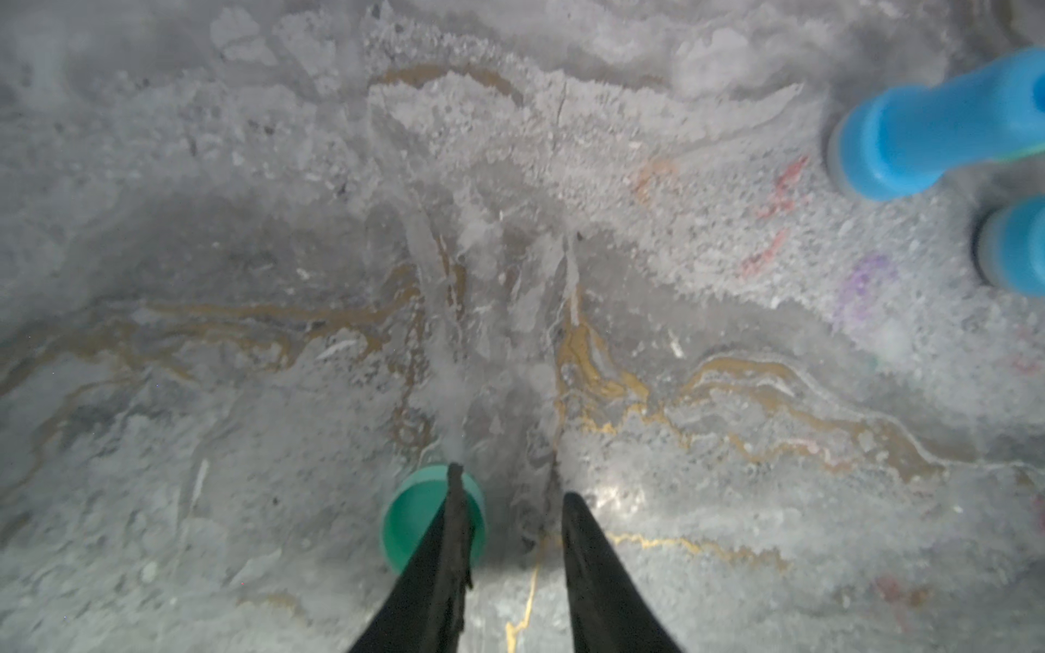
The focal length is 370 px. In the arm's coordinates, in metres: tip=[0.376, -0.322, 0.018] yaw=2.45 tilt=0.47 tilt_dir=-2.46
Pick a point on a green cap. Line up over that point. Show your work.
Green cap: pixel (415, 517)
Where the gripper would land: (513, 506)
Gap right in the image ≈ -0.026 m
Gap up in the image ≈ 0.000 m
Image right, in the arm's axes = (cos(yaw), sin(yaw)) = (cos(2.45), sin(2.45)) = (-0.770, 0.638)
Image up, in the arm's axes = (-sin(yaw), cos(yaw)) = (-0.638, -0.770)
Move = gap right * image right + gap up * image up = -0.026 * (-0.770, 0.638) + 0.000 * (-0.638, -0.770) = (0.020, -0.017) m
Target = tip + move = (0.376, -0.322) + (0.020, -0.017) = (0.396, -0.339) m
Length of the move = sqrt(0.020^2 + (-0.017)^2) = 0.026 m
Lined up already (within 0.02 m)? 0.026 >= 0.02, so no
